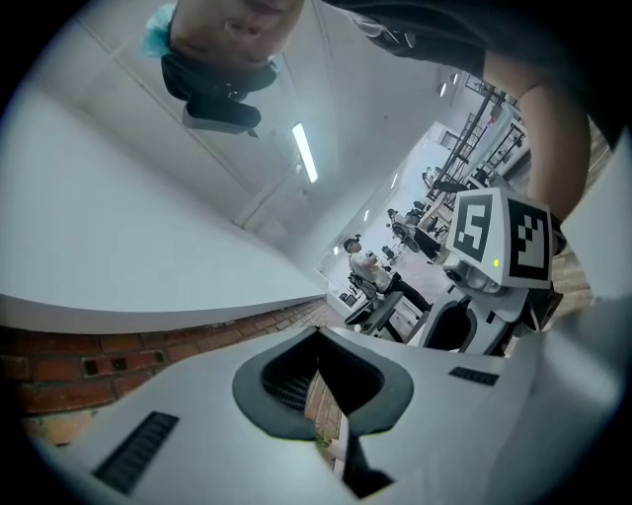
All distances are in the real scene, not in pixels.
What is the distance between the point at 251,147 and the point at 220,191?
67.4 centimetres

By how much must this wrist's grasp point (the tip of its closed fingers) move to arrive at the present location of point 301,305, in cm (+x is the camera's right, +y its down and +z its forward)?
(-16.9, 53.7, 154.5)

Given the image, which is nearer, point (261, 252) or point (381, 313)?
point (381, 313)

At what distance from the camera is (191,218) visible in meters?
0.835

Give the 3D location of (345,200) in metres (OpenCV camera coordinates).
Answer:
(0.726, -1.324, 3.525)

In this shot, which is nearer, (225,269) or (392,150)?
(225,269)

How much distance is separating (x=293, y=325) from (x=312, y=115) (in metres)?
2.534

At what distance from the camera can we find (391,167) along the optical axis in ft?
11.913

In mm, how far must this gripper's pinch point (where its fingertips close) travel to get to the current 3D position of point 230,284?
678

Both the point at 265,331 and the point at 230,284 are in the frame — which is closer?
the point at 230,284

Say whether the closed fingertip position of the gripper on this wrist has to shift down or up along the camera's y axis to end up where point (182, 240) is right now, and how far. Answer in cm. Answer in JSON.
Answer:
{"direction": "up", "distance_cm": 12.0}

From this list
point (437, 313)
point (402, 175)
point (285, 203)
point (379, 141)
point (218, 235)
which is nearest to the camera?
point (437, 313)

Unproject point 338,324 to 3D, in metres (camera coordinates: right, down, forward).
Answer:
(0.335, 1.062, 2.086)

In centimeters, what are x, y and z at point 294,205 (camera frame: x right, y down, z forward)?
(-41.7, -96.5, 286.1)

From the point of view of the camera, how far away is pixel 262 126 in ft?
4.034

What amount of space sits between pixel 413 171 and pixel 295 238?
4.383 metres

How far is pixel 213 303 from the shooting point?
0.444 m

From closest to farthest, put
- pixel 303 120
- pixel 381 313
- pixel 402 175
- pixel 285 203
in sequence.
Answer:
1. pixel 381 313
2. pixel 303 120
3. pixel 285 203
4. pixel 402 175

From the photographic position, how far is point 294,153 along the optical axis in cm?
184.8

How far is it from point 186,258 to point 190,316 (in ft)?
0.924

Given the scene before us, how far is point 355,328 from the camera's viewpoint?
1.370m

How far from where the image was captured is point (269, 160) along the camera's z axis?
72.44 inches

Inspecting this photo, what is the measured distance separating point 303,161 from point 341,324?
103.44 inches

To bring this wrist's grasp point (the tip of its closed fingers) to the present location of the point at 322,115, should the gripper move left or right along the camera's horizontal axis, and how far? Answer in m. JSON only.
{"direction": "right", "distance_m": 0.090}

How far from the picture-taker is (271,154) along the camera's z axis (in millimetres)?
1787

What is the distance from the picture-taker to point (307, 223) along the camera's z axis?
3400 mm

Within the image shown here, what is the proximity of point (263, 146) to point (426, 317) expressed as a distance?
2366mm
